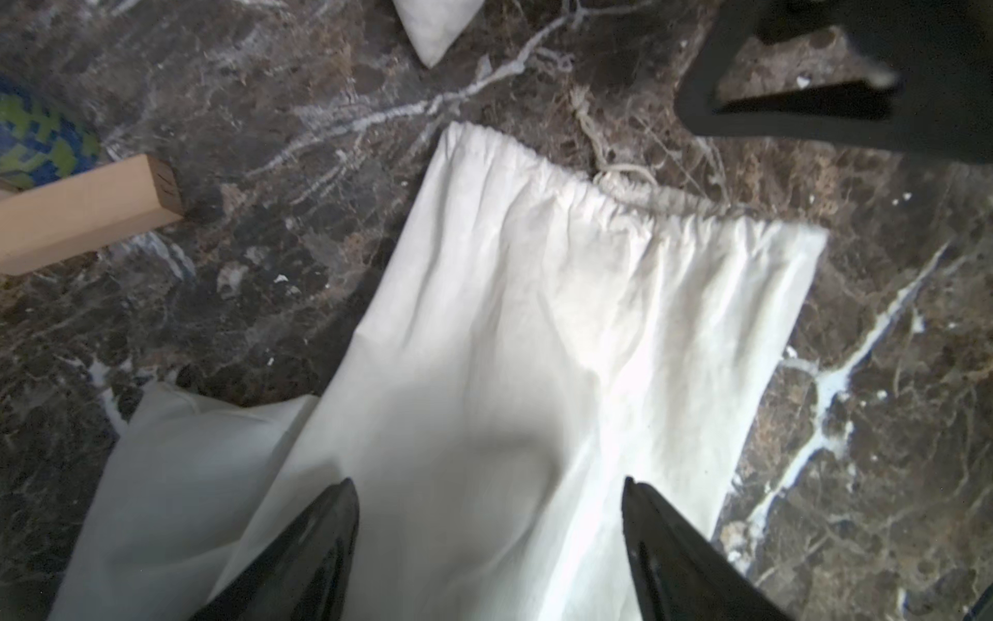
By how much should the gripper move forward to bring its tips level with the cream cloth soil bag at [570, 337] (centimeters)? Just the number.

5.3

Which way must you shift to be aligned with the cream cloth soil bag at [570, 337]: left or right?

right

